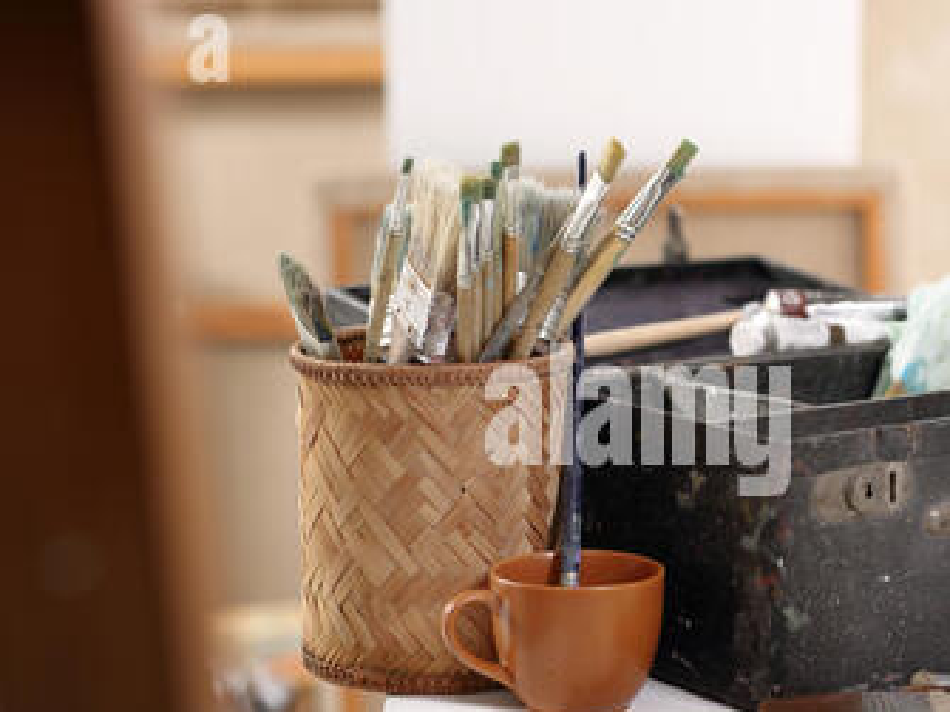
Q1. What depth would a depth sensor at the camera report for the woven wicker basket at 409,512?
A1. Around 1.35 m.

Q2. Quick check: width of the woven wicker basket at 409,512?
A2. About 0.13 m.

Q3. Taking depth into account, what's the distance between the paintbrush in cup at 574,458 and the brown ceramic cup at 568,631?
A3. ~0.10 m

